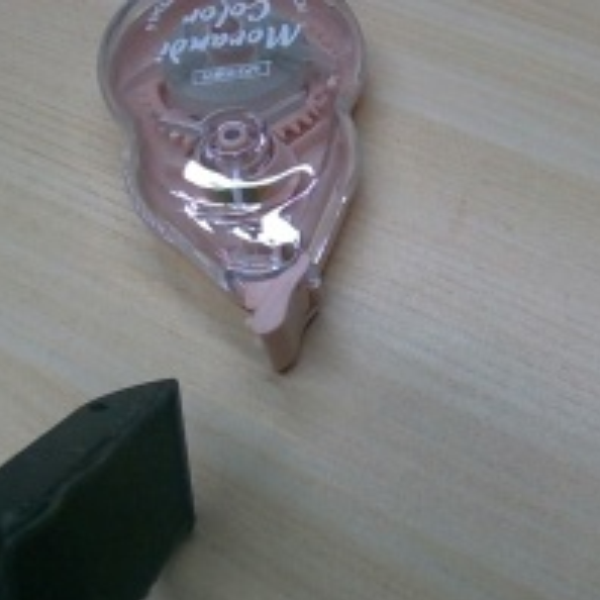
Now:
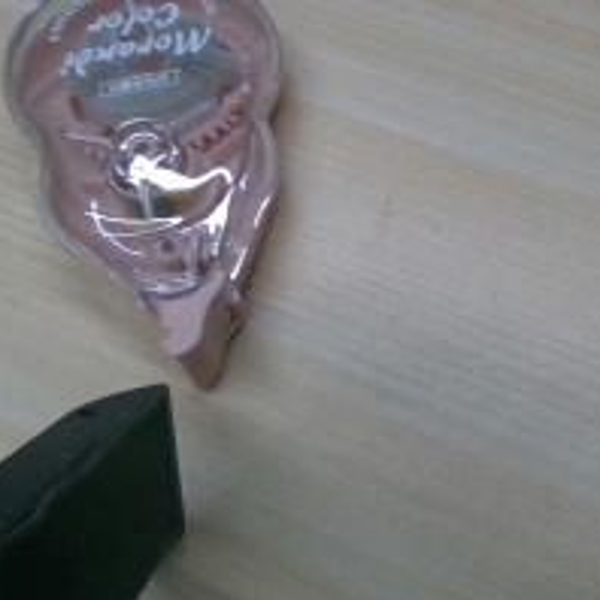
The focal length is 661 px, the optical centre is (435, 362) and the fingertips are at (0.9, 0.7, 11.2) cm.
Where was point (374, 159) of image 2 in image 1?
[450, 159]
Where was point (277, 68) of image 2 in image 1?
[360, 66]
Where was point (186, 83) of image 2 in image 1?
[274, 75]
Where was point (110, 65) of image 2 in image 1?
[202, 55]
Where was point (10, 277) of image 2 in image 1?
[93, 254]
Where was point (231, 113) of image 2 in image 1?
[315, 107]
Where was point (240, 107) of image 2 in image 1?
[325, 101]
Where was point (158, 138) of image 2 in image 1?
[247, 126]
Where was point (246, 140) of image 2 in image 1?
[330, 134]
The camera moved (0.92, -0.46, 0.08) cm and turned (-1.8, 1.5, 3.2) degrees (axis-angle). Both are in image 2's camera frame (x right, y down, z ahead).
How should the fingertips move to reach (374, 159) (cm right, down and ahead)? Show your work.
Match in image 1: (450, 159)
Lens distortion: small
With the camera's turn undone = (450, 159) rotated by (1.8, -1.5, -3.2) degrees = (421, 136)
Shift in x = 421 - 374 = 47 px
Pixels from centre = 421 - 435 = -14 px
Depth = (focal length * move right - pixels from centre * move ahead) / shift = (661 * 0.92 - (-14) * 0.08) / 47 = (608.12 - (-1.12)) / 47 = 609.24 / 47 = 13.0 cm
Right of the camera = (x - centre x) * depth / focal length = (374 - 435) * 13.0 / 661 = -1.2 cm
Down from the camera = (y - centre y) * depth / focal length = (159 - 362) * 13.0 / 661 = -4.0 cm
Offset = (right, down, depth) - fingertips = (-1.2, -4.0, 13.0) - (0.9, 0.7, 11.2) = (-2.1, -4.7, 1.8) cm
Between the fingers? no
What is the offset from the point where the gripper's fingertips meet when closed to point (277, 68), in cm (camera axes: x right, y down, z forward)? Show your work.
Match in image 1: (360, 66)
Lens distortion: small
With the camera's turn undone = (360, 66) rotated by (1.8, -1.5, -3.2) degrees = (324, 45)
Shift in x = 324 - 277 = 47 px
Pixels from centre = 324 - 435 = -111 px
Depth = (focal length * move right - pixels from centre * move ahead) / shift = (661 * 0.92 - (-111) * 0.08) / 47 = (608.12 - (-8.88)) / 47 = 617 / 47 = 13.1 cm
Right of the camera = (x - centre x) * depth / focal length = (277 - 435) * 13.1 / 661 = -3.1 cm
Down from the camera = (y - centre y) * depth / focal length = (68 - 362) * 13.1 / 661 = -5.8 cm
Offset = (right, down, depth) - fingertips = (-3.1, -5.8, 13.1) - (0.9, 0.7, 11.2) = (-4.0, -6.5, 1.9) cm
Between the fingers? no
